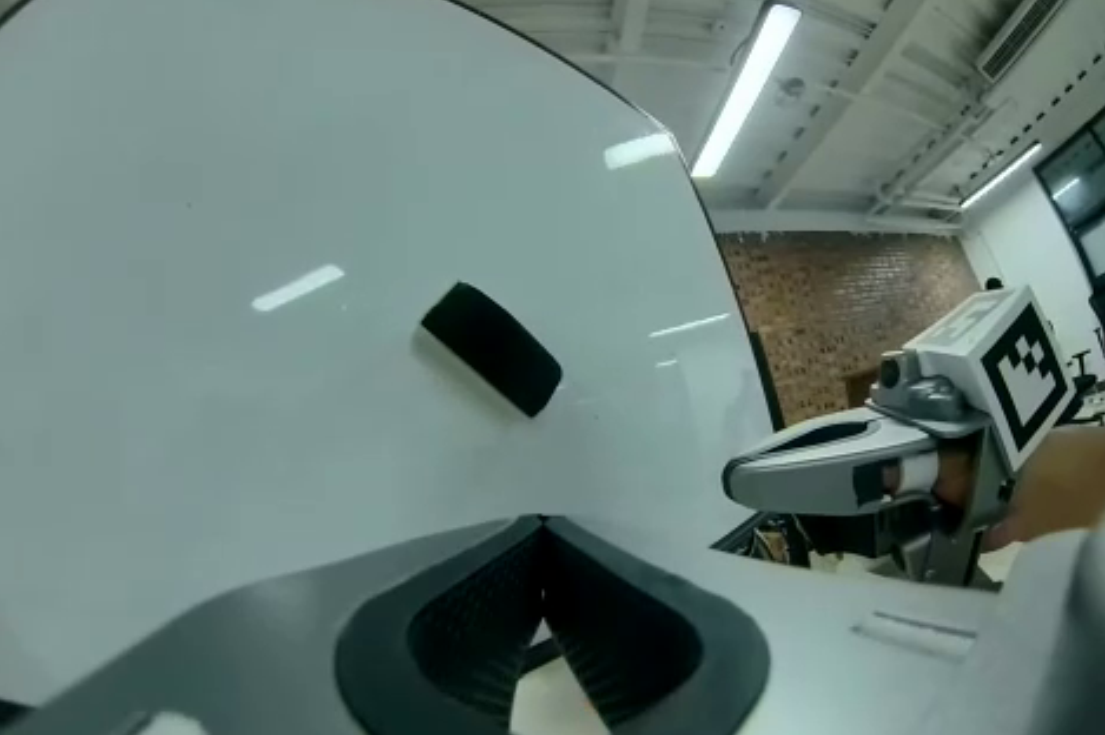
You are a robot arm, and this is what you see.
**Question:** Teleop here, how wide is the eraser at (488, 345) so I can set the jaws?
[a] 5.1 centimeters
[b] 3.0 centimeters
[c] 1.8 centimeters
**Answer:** a

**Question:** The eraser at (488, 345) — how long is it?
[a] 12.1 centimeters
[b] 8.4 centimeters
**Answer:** a

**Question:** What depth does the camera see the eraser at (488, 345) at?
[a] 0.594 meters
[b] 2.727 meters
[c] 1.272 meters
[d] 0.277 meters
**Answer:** d

